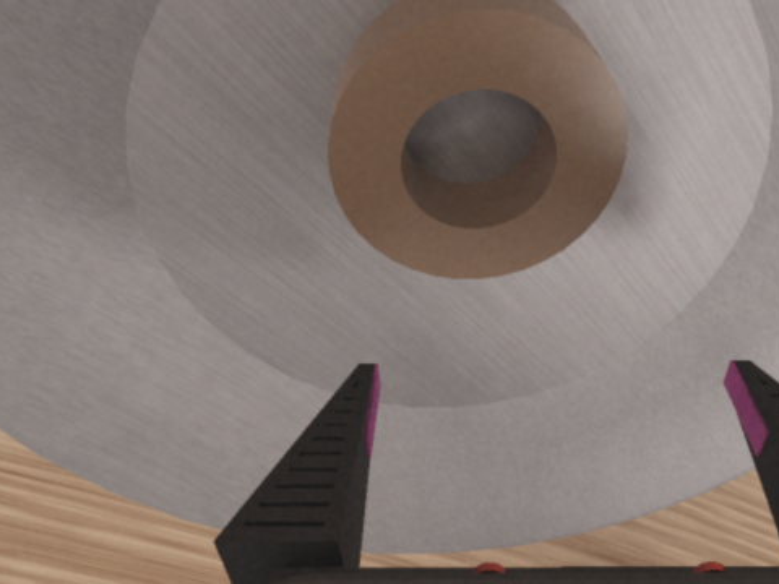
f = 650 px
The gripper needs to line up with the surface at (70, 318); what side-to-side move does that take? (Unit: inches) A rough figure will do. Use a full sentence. The lateral offset of the surface at (70, 318) from the gripper fingertips is 5 inches to the left.
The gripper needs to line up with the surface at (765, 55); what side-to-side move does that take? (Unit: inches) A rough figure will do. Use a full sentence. The lateral offset of the surface at (765, 55) from the gripper fingertips is 2 inches to the right.
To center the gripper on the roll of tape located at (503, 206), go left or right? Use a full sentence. The lateral correction needed for the roll of tape located at (503, 206) is to the left.
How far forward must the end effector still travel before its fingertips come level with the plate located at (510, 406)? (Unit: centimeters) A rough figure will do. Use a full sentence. In the pointing direction, the distance still to close between the jaws and the plate located at (510, 406) is 4 centimeters.
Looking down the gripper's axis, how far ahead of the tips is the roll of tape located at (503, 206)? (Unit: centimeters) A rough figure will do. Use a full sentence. For the fingertips to be even with the roll of tape located at (503, 206), the arm must advance 2 centimeters.
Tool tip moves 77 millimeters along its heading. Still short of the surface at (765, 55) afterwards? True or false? False
